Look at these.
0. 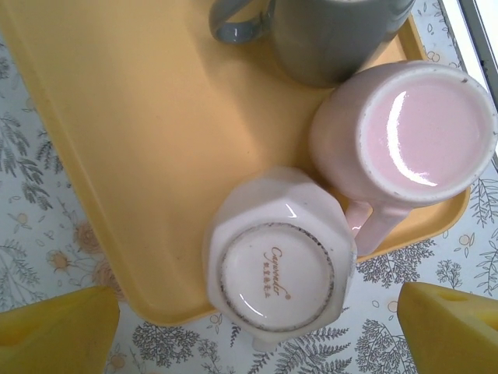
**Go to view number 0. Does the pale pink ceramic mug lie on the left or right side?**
right

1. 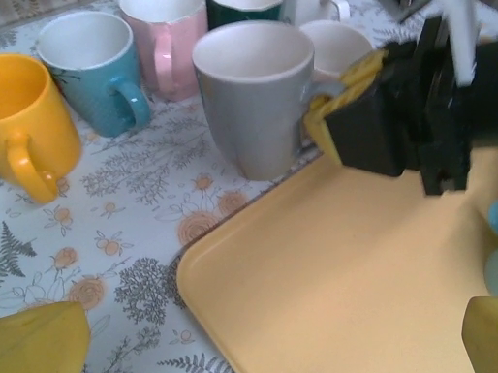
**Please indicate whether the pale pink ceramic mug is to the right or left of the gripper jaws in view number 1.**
left

